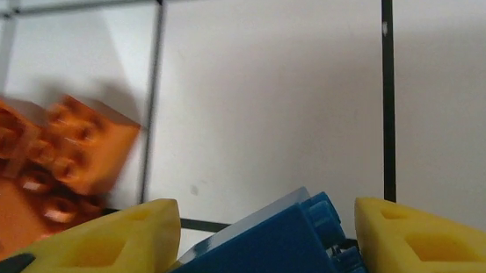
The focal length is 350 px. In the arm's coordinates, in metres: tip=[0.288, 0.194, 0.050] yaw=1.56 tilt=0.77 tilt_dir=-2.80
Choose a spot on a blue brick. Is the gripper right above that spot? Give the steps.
Blue brick: pixel (275, 262)
Going straight down, the gripper lands at: (264, 217)
Offset right in the picture ≈ 0.008 m
Offset up in the picture ≈ -0.007 m
Picture right, in the arm's axes = (cos(yaw), sin(yaw)) = (cos(1.56), sin(1.56)) = (0.011, 1.000)
Picture up, in the arm's axes = (-sin(yaw), cos(yaw)) = (-1.000, 0.011)
Move = offset right · picture right + offset up · picture up = 0.008 · (0.011, 1.000) + (-0.007) · (-1.000, 0.011) = (0.007, 0.008) m
Target = tip + move = (0.288, 0.194) + (0.007, 0.008) = (0.295, 0.202) m
Length of the move = √(0.007² + 0.008²) = 0.011 m
Lined up (within 0.02 m)? 0.011 < 0.02, so yes
